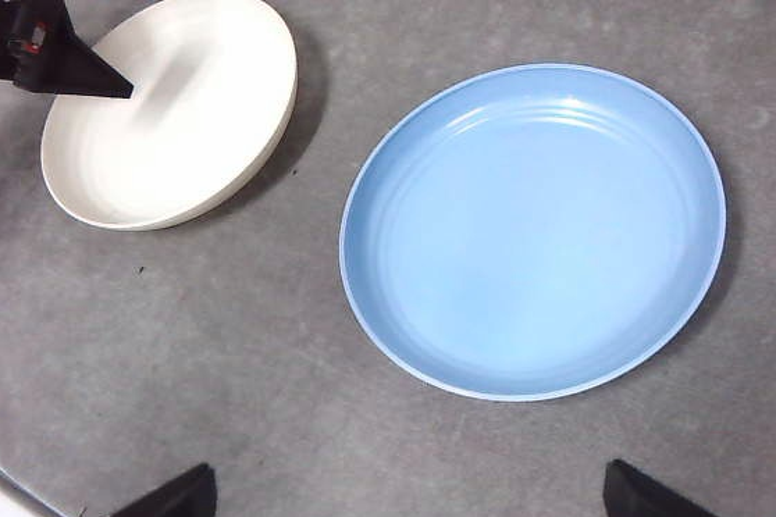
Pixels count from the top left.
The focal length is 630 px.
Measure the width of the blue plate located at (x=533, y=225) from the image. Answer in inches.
7.8 inches
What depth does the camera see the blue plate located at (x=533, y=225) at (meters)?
The blue plate located at (x=533, y=225) sits about 0.351 meters away.
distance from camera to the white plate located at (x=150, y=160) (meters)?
0.446 meters, roughly.
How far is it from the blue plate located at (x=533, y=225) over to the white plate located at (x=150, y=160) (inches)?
Straight line: 10.9 inches.
